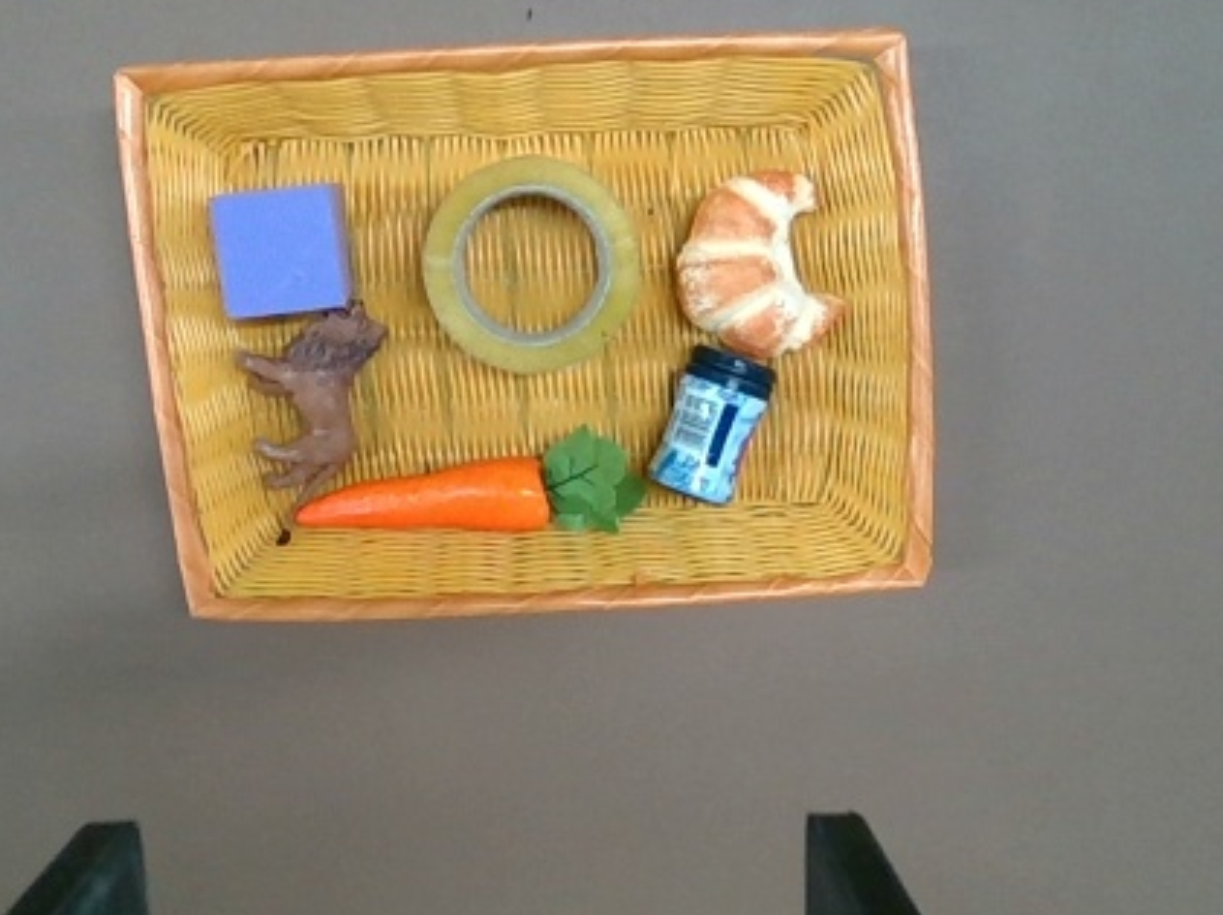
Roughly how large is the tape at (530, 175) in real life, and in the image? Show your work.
True span ≈ 11.5 cm
Edge pixels: (454, 190), (606, 342)
Apparent span = √((606 - 454)² + (342 - 190)²) = 215 px
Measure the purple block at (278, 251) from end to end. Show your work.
True span ≈ 6.4 cm
Edge pixels: (218, 258), (348, 244)
Apparent span = √((348 - 218)² + (258 - 244)²) = 131 px
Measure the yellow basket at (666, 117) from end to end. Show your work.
True span ≈ 39.3 cm
Edge pixels: (150, 348), (927, 307)
Apparent span = √((927 - 150)² + (348 - 307)²) = 778 px
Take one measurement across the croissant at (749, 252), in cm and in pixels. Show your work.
True span ≈ 9.4 cm
Edge pixels: (732, 181), (775, 356)
Apparent span = √((775 - 732)² + (356 - 181)²) = 180 px
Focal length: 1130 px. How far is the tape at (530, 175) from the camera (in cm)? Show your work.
Distance from the camera = focal length · true span / apparent span = 1130 · 11.5 / 215 = 60.4 cm
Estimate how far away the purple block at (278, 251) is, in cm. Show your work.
Distance from the camera = focal length · true span / apparent span = 1130 · 6.4 / 131 = 55.2 cm
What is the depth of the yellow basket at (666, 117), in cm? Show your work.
Distance from the camera = focal length · true span / apparent span = 1130 · 39.3 / 778 = 57.1 cm
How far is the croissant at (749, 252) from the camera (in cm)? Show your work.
Distance from the camera = focal length · true span / apparent span = 1130 · 9.4 / 180 = 59.0 cm
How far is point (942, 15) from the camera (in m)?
0.611
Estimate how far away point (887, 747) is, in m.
0.668
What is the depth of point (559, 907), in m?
0.679
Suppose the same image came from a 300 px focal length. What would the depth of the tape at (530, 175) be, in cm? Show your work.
Distance from the camera = focal length · true span / apparent span = 300 · 11.5 / 215 = 16.0 cm
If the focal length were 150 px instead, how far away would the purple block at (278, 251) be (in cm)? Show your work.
Distance from the camera = focal length · true span / apparent span = 150 · 6.4 / 131 = 7.3 cm
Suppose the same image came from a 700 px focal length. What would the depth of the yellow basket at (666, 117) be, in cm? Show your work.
Distance from the camera = focal length · true span / apparent span = 700 · 39.3 / 778 = 35.4 cm
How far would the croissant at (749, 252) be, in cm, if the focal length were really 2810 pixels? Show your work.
Distance from the camera = focal length · true span / apparent span = 2810 · 9.4 / 180 = 146.7 cm
